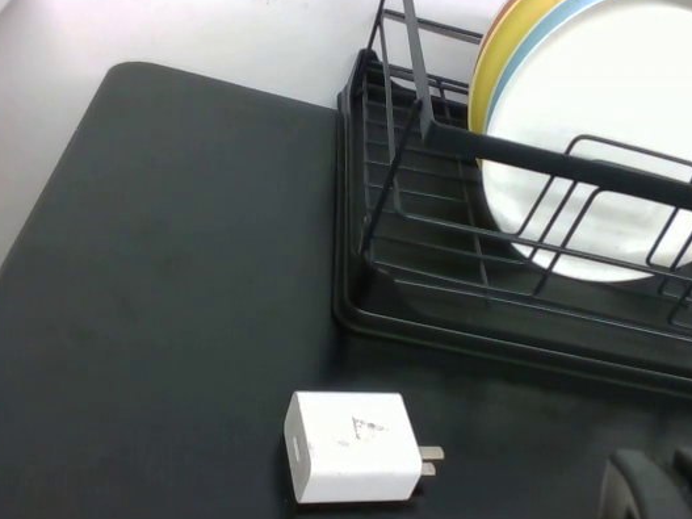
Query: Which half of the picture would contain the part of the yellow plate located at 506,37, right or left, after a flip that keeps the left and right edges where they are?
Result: right
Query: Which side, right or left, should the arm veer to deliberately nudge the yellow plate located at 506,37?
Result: right
